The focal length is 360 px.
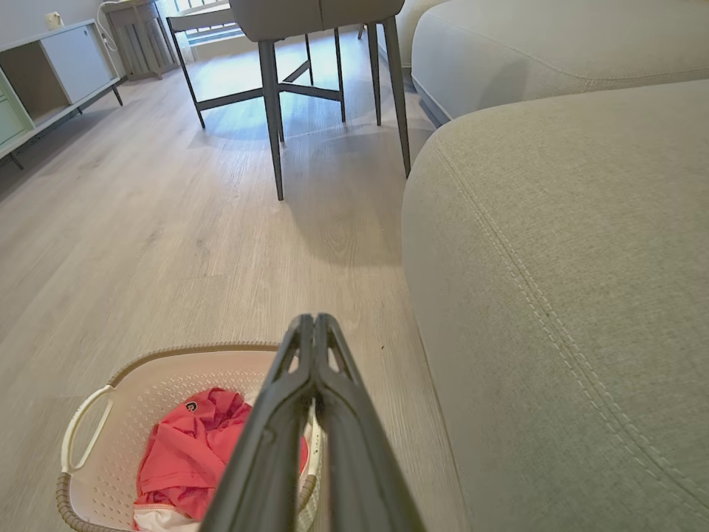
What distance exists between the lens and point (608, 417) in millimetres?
220

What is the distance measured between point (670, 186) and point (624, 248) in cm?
7.5

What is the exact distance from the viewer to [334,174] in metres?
1.166

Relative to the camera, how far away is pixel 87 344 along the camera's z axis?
0.713m

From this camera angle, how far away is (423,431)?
533mm

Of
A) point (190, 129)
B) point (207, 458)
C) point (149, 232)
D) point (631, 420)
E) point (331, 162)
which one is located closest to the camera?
point (631, 420)

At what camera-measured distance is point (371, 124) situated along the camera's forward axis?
1439mm

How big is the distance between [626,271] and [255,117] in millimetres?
1777

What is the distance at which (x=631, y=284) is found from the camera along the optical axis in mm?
249

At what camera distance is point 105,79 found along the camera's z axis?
2.089 meters

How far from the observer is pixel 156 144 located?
1.624m

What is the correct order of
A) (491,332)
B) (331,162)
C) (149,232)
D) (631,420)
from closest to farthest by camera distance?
(631,420) < (491,332) < (149,232) < (331,162)

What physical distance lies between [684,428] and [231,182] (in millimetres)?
1240

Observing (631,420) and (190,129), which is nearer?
(631,420)

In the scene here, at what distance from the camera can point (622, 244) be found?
269mm

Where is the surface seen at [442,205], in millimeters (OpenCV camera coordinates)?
(96, -67, 421)

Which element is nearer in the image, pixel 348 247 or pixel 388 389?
pixel 388 389

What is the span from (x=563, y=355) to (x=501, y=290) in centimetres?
7.1

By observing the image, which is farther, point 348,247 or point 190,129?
point 190,129

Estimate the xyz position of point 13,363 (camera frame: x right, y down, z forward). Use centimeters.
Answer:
(-72.8, 21.1, 69.2)

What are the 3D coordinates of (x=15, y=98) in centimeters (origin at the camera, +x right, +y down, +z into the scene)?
(-150.2, -74.8, 142.1)

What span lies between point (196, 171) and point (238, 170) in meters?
0.180

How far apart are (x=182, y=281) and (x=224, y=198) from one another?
1.296ft
